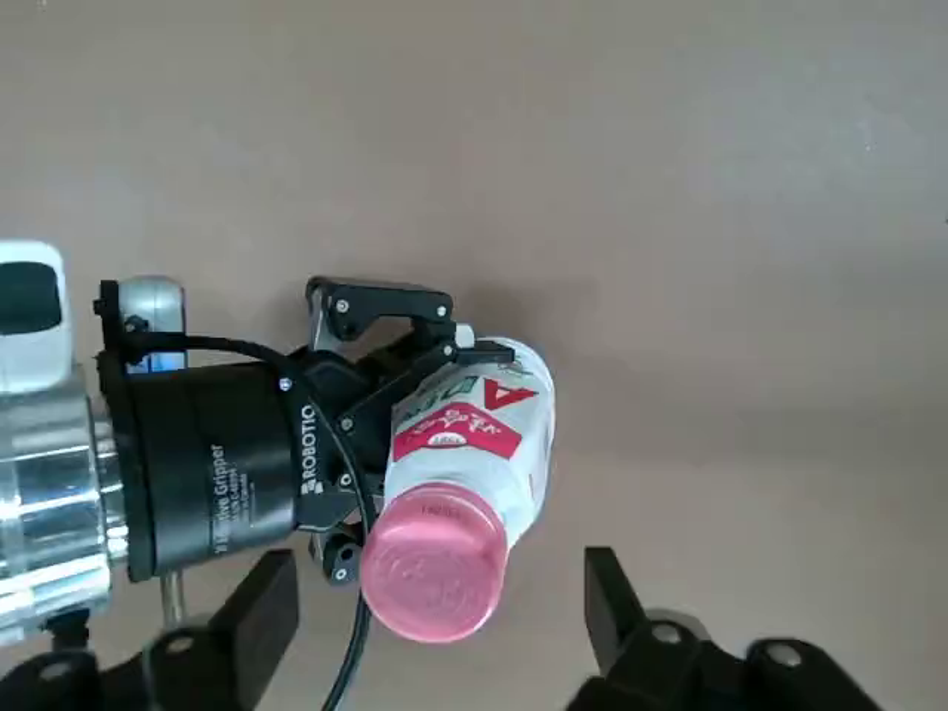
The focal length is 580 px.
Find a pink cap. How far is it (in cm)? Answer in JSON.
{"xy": [436, 548], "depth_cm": 16.1}
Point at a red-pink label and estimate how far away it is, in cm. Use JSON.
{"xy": [459, 425], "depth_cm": 20.9}
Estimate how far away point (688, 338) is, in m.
0.33
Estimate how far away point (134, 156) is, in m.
0.35
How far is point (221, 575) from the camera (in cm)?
40.4
